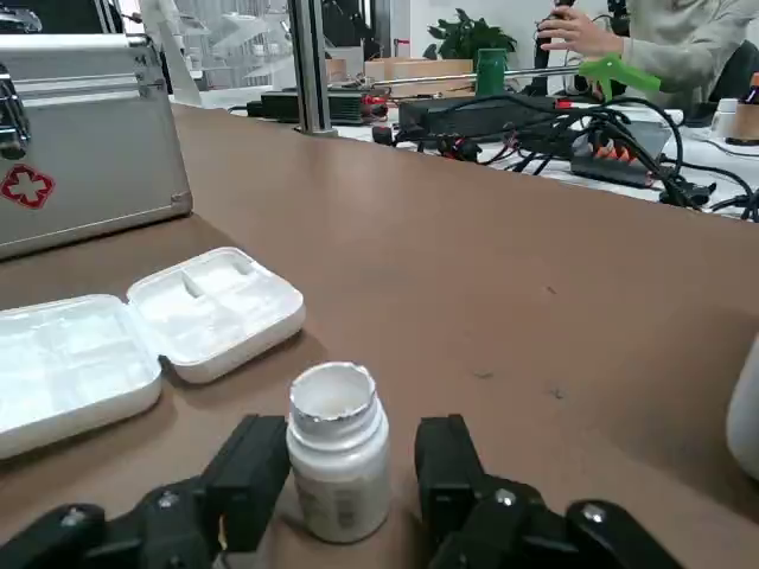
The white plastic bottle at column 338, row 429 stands 0.057 m high.
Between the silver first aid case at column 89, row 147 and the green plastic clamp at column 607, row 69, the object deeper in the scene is the green plastic clamp.
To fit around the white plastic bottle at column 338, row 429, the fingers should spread 0.029 m.
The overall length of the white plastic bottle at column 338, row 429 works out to 0.060 m.
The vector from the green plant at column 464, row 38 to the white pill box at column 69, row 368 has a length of 3.962 m.
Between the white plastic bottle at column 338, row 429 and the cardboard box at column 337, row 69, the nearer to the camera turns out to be the white plastic bottle.
